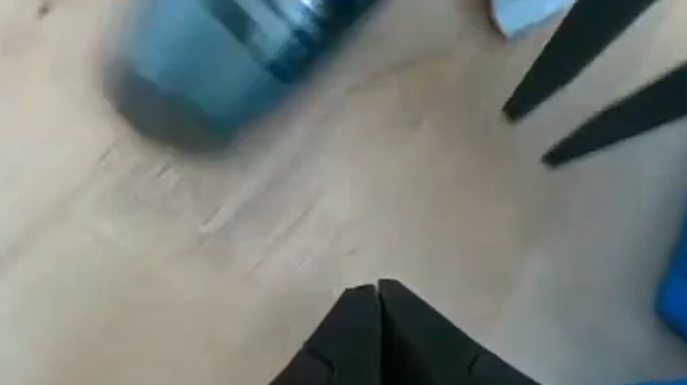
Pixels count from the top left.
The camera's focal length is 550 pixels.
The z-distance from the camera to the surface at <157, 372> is 10.5 cm.
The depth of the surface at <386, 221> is 13.2 cm.
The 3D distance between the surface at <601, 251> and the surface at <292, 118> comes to 9.9 cm.
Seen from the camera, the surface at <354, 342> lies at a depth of 7.7 cm.
